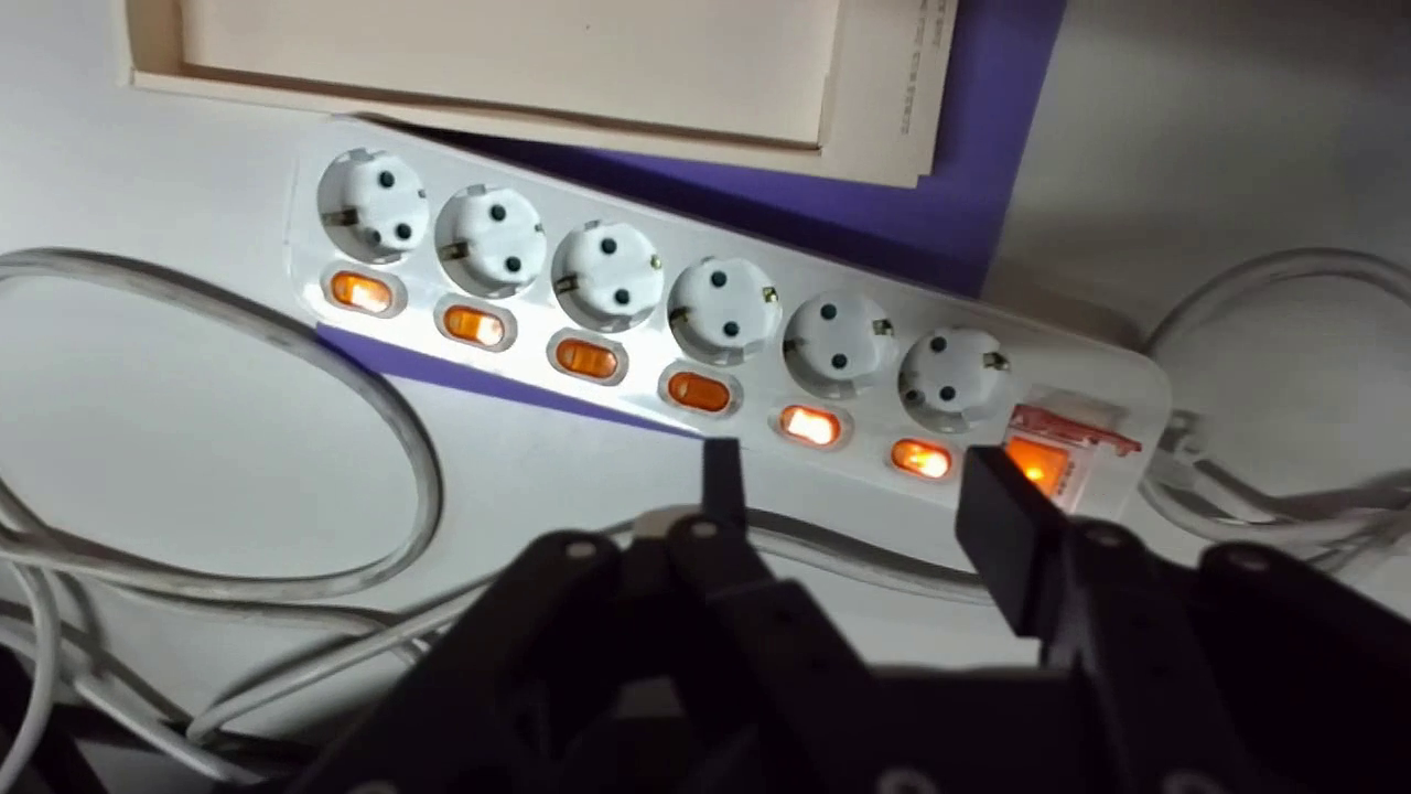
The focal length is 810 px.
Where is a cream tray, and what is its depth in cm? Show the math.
Pixel: (878, 111)
Edge pixels: (179, 93), (941, 93)
Apparent size = 941 - 179 = 762 px
Physical size ≈ 26.6 cm
Distance = focal length × physical size / apparent size = 810 × 26.6 / 762 = 28.3 cm
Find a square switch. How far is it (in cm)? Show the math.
Pixel: (1042, 459)
Edge pixels: (1006, 448), (1067, 477)
Apparent size = √((1067 - 1006)² + (477 - 448)²) = 68 px
Physical size ≈ 2.5 cm
Distance = focal length × physical size / apparent size = 810 × 2.5 / 68 = 29.8 cm
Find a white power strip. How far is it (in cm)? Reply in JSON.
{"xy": [757, 379], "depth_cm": 28.7}
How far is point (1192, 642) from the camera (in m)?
0.093
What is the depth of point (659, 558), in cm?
12.5
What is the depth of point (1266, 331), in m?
0.312
